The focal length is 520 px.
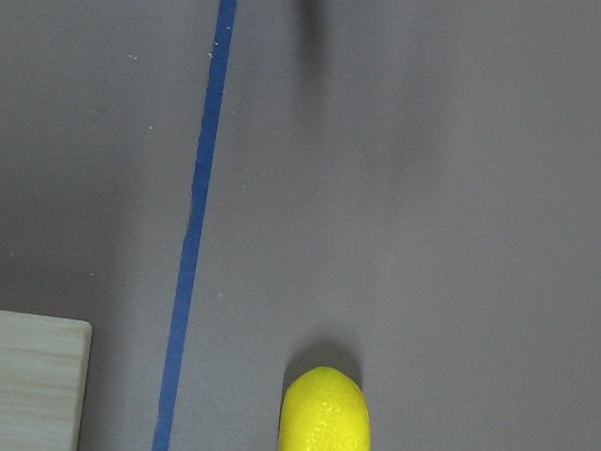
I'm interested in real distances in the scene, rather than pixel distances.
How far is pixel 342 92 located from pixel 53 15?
174 mm

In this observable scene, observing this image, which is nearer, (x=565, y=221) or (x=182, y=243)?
(x=182, y=243)

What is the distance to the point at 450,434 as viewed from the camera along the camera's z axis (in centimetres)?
34.1

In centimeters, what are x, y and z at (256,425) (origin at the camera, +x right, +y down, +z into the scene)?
(-2.8, 12.6, 32.5)

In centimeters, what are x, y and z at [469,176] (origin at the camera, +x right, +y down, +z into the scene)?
(10.9, -3.2, 33.5)

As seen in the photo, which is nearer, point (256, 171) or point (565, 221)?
point (256, 171)

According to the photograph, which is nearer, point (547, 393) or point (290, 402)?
point (290, 402)

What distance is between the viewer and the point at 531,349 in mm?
345

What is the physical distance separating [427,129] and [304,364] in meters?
0.168

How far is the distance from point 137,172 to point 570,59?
28.4 centimetres

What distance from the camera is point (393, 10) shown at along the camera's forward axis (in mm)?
324

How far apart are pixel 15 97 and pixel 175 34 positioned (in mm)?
99

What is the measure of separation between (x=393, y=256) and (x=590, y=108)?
16.3cm

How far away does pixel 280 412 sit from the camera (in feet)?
1.072

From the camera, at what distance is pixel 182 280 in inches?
12.47

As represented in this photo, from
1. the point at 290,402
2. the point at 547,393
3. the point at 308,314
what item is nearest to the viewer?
the point at 290,402

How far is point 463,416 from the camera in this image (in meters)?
0.341

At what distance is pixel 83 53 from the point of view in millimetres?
304

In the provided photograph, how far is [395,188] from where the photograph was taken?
12.97 inches

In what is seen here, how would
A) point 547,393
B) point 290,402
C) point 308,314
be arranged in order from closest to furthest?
1. point 290,402
2. point 308,314
3. point 547,393

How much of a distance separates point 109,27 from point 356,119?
0.510 feet

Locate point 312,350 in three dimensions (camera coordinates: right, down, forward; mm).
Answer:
(7, 79, 327)

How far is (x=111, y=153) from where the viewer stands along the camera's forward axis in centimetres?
30.8
